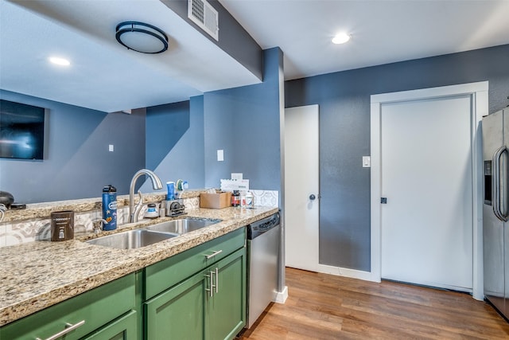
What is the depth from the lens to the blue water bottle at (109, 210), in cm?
146.8
